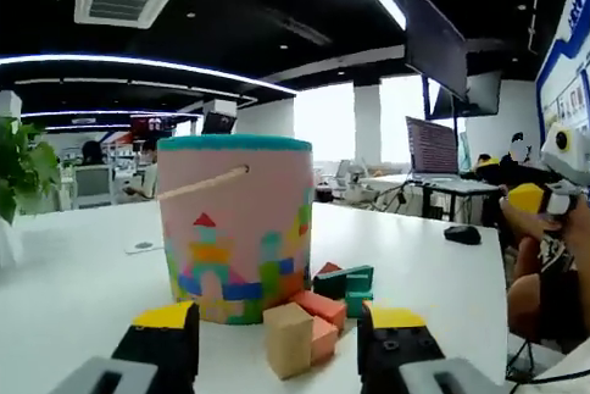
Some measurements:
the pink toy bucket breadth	16 centimeters.
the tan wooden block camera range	17 centimeters.
